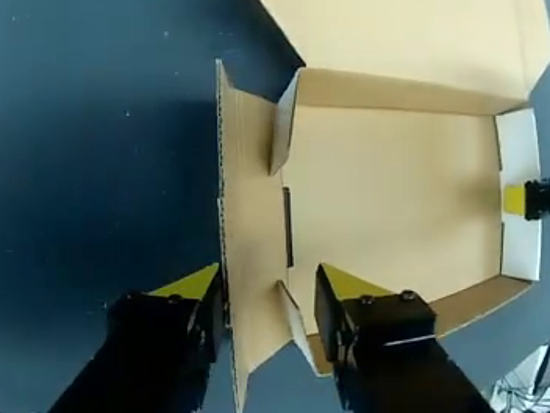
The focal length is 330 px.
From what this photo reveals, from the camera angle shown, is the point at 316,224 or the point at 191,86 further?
the point at 316,224

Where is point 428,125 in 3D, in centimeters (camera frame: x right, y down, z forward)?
(10.8, -5.3, 20.6)

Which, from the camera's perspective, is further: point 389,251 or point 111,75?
point 389,251

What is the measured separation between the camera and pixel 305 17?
0.133 metres

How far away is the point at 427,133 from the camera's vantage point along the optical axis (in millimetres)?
206

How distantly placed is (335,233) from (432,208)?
7.7 centimetres

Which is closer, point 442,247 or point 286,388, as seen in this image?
point 286,388

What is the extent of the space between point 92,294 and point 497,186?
30.0 cm

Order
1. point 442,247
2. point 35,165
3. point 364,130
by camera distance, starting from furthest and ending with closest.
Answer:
point 442,247 > point 364,130 > point 35,165

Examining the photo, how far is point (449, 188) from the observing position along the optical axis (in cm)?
21.5

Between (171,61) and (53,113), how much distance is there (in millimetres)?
73

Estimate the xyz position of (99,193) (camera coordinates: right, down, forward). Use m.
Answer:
(-0.092, -0.004, 0.155)

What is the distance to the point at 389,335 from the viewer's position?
2.88 inches

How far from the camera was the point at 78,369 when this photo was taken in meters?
0.157

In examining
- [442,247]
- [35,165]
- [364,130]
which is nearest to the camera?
[35,165]

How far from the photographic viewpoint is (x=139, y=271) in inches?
6.46

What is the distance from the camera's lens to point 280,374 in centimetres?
19.1

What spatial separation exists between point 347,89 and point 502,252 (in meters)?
0.205

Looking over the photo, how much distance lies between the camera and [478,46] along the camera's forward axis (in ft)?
0.533

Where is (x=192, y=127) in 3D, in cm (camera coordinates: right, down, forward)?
(-4.3, -4.1, 16.6)

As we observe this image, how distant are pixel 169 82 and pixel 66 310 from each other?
14.3 centimetres

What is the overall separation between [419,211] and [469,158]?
64 mm

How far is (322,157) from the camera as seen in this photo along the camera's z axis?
18.6 centimetres
